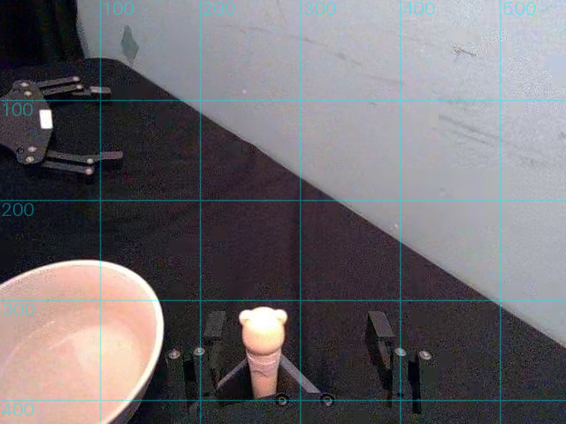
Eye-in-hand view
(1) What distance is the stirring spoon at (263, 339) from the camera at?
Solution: 15.0 centimetres
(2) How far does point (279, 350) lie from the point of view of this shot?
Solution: 16.0 centimetres
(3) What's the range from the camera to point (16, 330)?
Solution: 25.2 centimetres
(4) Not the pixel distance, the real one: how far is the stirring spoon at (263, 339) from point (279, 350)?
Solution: 1.5 centimetres
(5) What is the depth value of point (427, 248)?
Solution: 42.5 centimetres
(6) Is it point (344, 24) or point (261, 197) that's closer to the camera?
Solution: point (344, 24)
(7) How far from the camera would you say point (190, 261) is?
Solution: 36.9 centimetres
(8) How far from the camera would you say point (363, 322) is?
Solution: 34.0 centimetres
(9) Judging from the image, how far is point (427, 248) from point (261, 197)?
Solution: 21.8 centimetres
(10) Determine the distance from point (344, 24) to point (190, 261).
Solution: 30.5 centimetres
